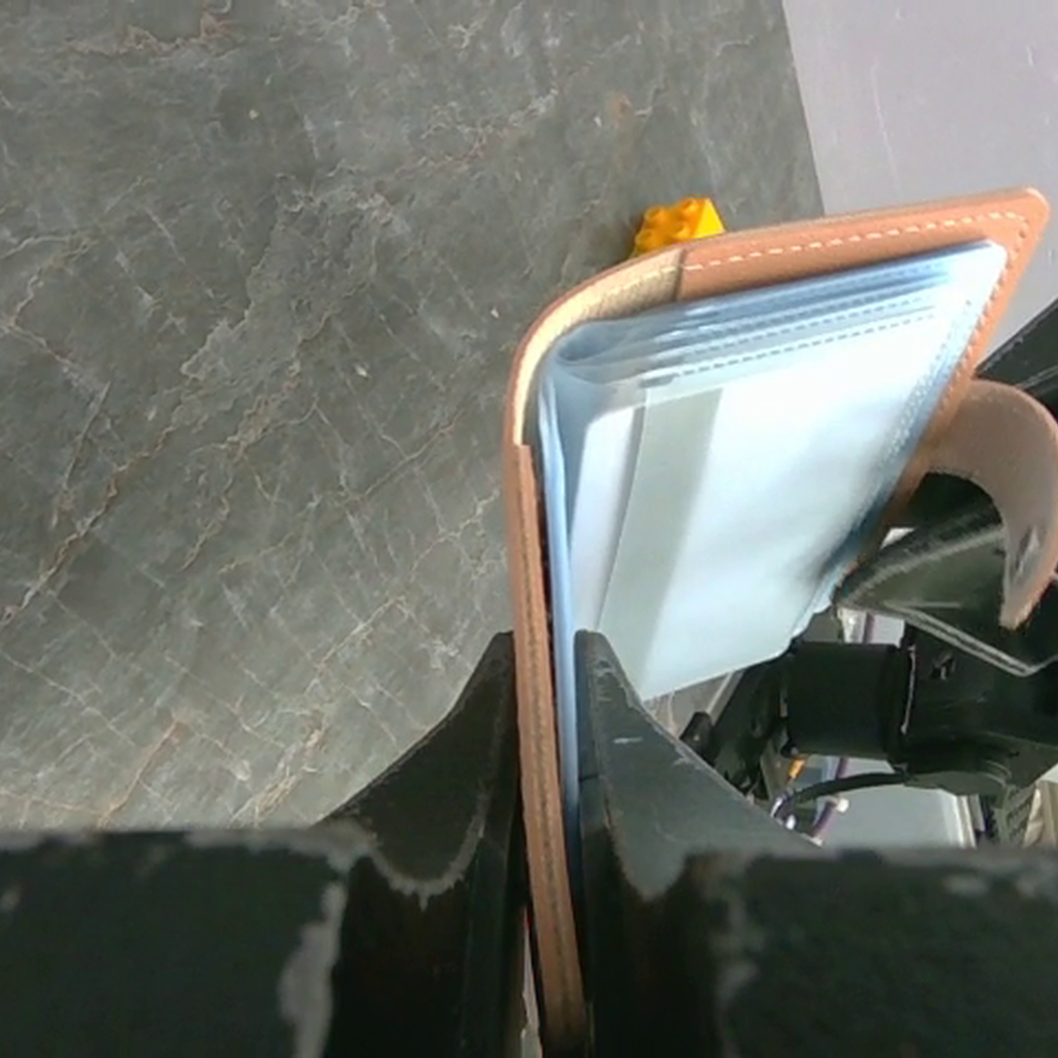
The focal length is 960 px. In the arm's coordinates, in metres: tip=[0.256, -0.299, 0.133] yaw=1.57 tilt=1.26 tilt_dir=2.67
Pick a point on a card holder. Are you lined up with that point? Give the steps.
Card holder: pixel (525, 508)
Spot straight below the gripper: (120, 653)
Gap right in the image ≈ -0.037 m, after correcting for the viewing angle (in raw pixels, the point is right of the landing spot)
Gap up in the image ≈ 0.016 m
Image right, in the arm's axes = (cos(yaw), sin(yaw)) = (cos(1.57), sin(1.57)) = (0.001, 1.000)
Image up, in the arm's axes = (-sin(yaw), cos(yaw)) = (-1.000, 0.001)
Move = gap right × image right + gap up × image up = -0.037 × (0.001, 1.000) + 0.016 × (-1.000, 0.001) = (-0.016, -0.037) m
Goal = tip + move = (0.256, -0.299) + (-0.016, -0.037) = (0.240, -0.336) m
Length of the move = √((-0.016)² + (-0.037)²) = 0.040 m
Lined up (within 0.02 m)? 0.040 ≥ 0.02, so no
